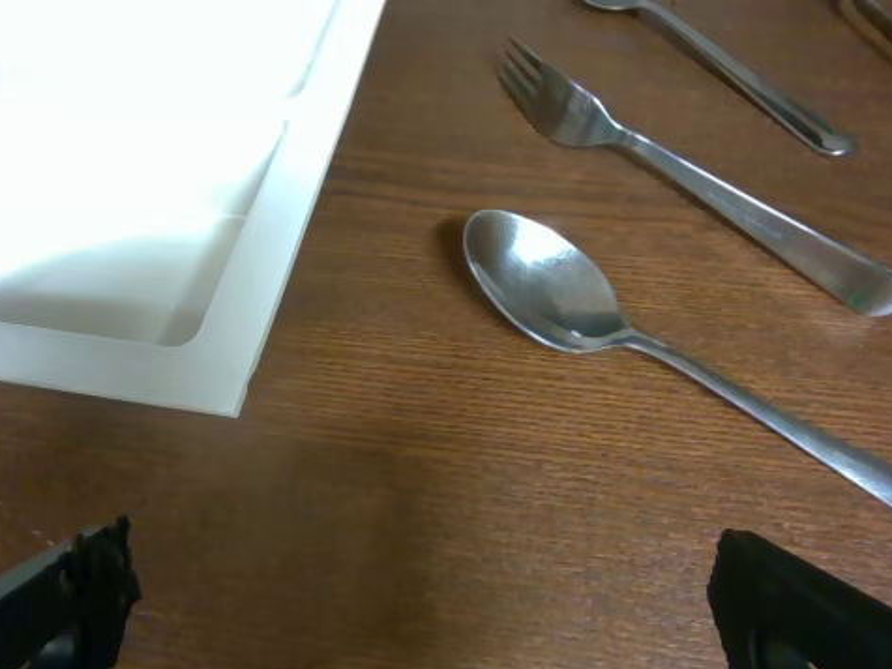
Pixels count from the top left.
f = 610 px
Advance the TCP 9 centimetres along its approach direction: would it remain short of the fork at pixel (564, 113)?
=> yep
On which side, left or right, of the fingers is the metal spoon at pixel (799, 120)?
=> right
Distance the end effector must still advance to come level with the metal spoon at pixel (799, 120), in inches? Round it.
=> 8 inches
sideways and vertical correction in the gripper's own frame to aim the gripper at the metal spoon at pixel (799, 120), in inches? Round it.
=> right: 7 inches; up: 2 inches
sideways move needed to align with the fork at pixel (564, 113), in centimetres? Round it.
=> right: 6 centimetres
